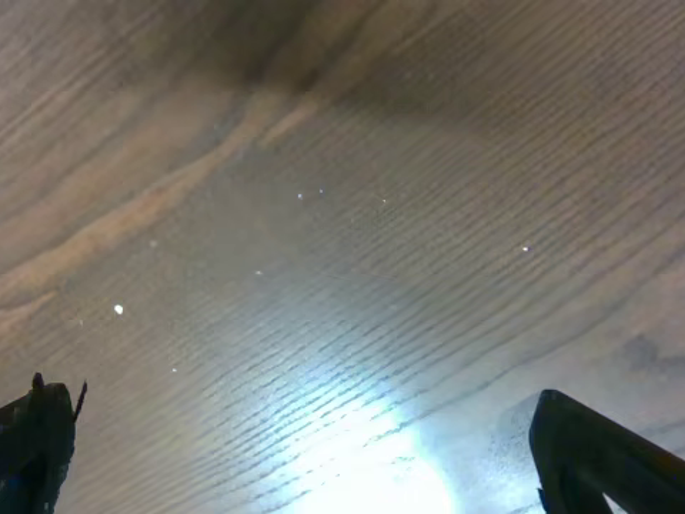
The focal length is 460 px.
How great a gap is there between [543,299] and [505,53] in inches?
4.72

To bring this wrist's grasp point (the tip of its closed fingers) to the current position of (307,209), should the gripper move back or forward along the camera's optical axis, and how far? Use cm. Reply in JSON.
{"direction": "forward", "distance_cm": 13.9}

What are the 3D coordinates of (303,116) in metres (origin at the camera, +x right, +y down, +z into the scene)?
(-0.020, -0.070, 0.228)

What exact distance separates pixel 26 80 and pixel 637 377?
1.140 ft

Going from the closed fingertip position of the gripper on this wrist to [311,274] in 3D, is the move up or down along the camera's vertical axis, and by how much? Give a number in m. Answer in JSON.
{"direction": "up", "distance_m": 0.025}

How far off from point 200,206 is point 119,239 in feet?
0.158

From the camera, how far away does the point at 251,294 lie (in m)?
0.239

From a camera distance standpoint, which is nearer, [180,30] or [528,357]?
[180,30]

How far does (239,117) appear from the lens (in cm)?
22.8

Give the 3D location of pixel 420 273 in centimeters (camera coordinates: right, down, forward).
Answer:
(3.8, 0.8, 23.8)

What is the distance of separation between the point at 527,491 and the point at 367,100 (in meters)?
0.219

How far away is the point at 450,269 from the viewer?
0.238 meters

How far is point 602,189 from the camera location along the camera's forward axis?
0.232 m

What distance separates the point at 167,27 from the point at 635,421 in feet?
1.013

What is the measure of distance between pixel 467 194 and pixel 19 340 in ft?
0.833

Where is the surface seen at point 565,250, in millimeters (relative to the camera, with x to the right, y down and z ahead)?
(108, -3, 236)

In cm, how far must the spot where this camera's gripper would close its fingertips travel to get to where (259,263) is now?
15.0

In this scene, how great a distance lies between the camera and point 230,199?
233 millimetres

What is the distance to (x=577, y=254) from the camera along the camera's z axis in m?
0.237

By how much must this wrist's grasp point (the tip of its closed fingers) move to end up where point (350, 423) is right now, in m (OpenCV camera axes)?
(0.012, 0.054, 0.154)

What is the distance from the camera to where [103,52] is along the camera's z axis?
8.81 inches

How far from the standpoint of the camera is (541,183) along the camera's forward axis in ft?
0.761

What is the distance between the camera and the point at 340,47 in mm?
224
